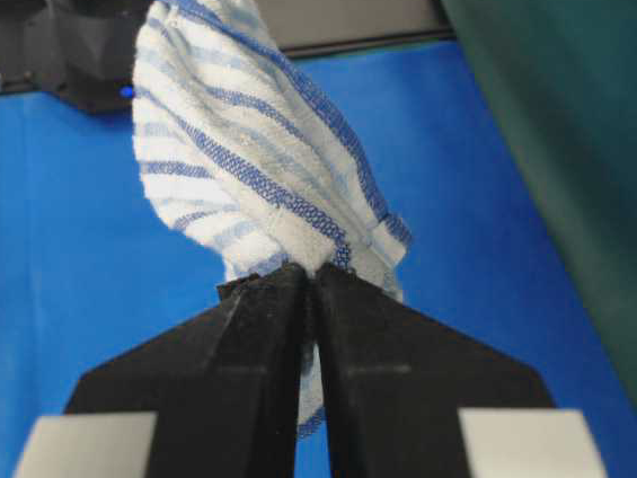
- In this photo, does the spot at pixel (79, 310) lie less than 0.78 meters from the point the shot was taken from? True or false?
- True.
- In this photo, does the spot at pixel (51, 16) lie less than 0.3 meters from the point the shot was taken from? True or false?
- False.
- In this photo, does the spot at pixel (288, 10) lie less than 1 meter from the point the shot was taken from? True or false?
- True.
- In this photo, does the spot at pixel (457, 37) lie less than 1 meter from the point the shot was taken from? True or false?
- True.
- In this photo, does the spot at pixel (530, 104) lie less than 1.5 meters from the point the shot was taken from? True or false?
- True.
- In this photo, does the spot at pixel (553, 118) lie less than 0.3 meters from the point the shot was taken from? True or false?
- False.
